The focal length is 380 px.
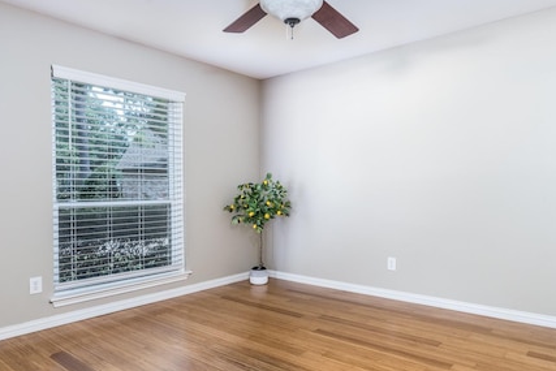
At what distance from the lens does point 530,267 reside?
308 cm

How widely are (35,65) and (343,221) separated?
3.26 m

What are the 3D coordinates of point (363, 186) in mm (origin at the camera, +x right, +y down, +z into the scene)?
(952, 18, 4111)

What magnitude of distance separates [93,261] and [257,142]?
2.48 metres

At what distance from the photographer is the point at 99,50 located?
11.7 feet

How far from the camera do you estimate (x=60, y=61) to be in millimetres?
3306

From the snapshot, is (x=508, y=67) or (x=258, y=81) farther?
(x=258, y=81)

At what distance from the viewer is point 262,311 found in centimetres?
353

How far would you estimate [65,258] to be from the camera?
3348 mm

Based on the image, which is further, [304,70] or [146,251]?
[304,70]

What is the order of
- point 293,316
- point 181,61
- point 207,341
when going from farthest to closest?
point 181,61 > point 293,316 > point 207,341

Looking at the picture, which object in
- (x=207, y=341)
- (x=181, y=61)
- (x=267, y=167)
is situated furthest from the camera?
(x=267, y=167)

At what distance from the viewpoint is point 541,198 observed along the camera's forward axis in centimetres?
304

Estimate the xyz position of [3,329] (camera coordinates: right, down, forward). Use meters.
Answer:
(-2.11, 1.12, 2.95)

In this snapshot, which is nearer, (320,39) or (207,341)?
(207,341)

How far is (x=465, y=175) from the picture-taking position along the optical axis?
3.43 meters

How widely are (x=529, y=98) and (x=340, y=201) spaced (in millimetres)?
2052

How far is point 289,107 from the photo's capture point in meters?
4.80

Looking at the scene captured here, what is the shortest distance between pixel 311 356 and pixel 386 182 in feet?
6.70

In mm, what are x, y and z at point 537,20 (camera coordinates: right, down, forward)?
(2147, -1365, 3071)

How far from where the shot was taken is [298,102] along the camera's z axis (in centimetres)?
470

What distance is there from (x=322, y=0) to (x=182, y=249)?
295 centimetres

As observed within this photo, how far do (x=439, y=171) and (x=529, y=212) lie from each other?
2.71ft
